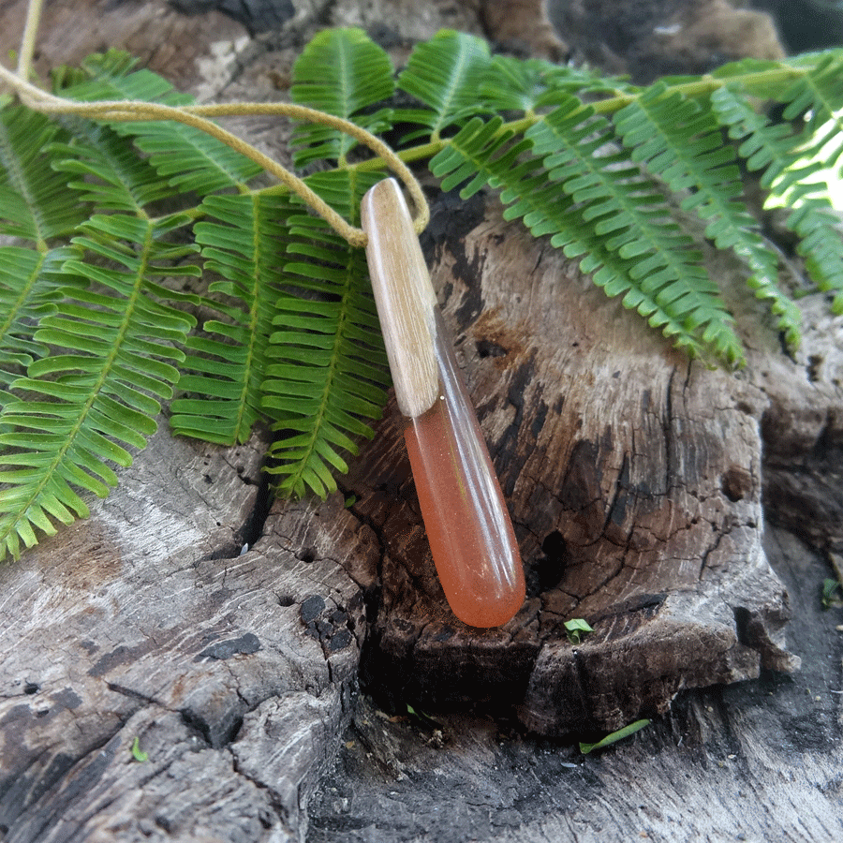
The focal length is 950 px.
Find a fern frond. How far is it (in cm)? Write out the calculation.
Position in the image: (322, 348)
Endpoints: (314, 489), (336, 171)
Apparent size = sqrt((336 - 314)^2 + (489 - 171)^2) = 319 px
Physical size: about 4.5 cm
Distance from the camera = focal length * physical size / apparent size = 950 * 4.5 / 319 = 13.4 cm
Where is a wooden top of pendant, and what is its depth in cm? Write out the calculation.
Position in the image: (402, 297)
Endpoints: (383, 181), (421, 413)
Apparent size = sqrt((421 - 383)^2 + (413 - 181)^2) = 235 px
Physical size: about 3.2 cm
Distance from the camera = focal length * physical size / apparent size = 950 * 3.2 / 235 = 12.9 cm
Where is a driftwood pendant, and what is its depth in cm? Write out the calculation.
Position in the image: (440, 426)
Endpoints: (377, 186), (496, 625)
Apparent size = sqrt((496 - 377)^2 + (625 - 186)^2) = 455 px
Physical size: about 5.9 cm
Distance from the camera = focal length * physical size / apparent size = 950 * 5.9 / 455 = 12.3 cm
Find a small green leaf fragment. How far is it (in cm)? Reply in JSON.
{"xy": [613, 736], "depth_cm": 11.9}
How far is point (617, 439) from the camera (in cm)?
13.4
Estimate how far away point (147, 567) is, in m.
0.118
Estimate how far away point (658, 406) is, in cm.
13.7
